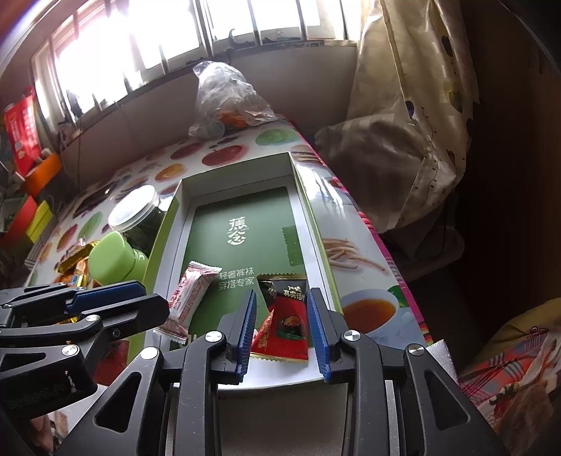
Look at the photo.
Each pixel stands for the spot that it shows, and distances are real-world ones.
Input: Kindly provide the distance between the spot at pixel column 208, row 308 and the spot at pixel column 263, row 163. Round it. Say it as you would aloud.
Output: Eighteen centimetres
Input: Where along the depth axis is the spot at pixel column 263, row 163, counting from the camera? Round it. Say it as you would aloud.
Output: Twenty-six centimetres
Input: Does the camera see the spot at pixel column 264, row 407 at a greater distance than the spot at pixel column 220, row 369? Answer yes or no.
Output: Yes
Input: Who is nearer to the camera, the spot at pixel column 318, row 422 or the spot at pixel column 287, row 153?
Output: The spot at pixel column 318, row 422
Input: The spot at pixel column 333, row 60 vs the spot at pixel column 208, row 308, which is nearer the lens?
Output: The spot at pixel column 208, row 308
